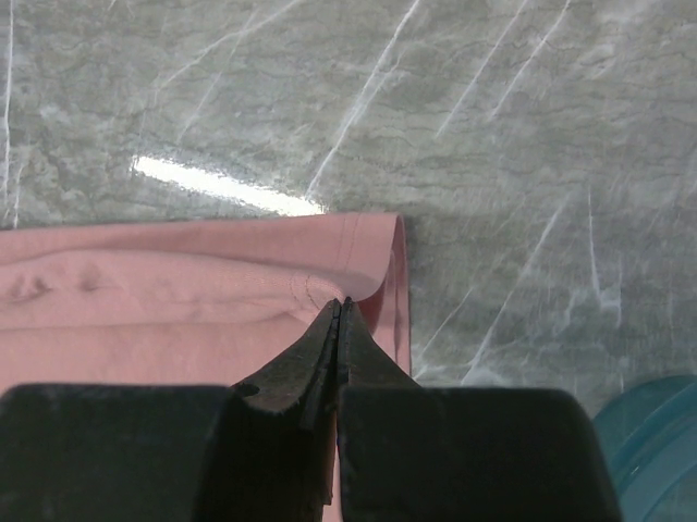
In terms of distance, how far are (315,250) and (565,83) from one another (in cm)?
14.4

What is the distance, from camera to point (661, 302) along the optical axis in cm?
20.1

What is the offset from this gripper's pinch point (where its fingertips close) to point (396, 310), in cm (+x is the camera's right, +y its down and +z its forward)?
(2.6, 0.8, 6.9)

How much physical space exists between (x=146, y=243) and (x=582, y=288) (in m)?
0.226

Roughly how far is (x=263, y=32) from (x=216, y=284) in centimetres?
13.2

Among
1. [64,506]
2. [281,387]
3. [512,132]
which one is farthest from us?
[512,132]

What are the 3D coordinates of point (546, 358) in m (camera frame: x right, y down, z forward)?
(0.093, 0.049, 0.210)

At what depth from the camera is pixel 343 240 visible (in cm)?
21.4

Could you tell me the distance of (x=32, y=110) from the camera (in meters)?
0.243

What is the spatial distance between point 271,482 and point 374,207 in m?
0.176

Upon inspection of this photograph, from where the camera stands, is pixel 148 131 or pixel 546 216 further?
pixel 148 131

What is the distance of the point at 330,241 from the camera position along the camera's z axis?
0.708 ft

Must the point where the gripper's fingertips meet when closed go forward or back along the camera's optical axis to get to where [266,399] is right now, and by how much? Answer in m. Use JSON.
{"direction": "back", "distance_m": 0.081}

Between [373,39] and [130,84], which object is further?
[130,84]

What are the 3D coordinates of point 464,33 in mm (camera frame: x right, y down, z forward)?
(52, -109, 206)

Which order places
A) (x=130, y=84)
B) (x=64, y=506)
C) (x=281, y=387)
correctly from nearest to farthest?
1. (x=64, y=506)
2. (x=281, y=387)
3. (x=130, y=84)

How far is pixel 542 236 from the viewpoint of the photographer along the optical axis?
0.207 meters

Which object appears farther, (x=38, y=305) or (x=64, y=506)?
(x=38, y=305)

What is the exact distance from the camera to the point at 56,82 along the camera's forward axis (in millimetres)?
240

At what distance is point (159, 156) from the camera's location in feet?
0.766

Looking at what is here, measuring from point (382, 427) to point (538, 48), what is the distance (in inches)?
8.66

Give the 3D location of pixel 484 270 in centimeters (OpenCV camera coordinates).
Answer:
(6.3, 0.6, 21.2)

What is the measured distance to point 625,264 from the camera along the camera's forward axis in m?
0.202

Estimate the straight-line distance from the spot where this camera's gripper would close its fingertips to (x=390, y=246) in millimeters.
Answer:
68

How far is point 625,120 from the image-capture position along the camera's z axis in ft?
0.649

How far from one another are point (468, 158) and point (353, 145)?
58 millimetres

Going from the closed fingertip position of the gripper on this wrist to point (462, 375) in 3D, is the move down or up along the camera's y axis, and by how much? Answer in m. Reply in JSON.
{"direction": "down", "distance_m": 0.041}
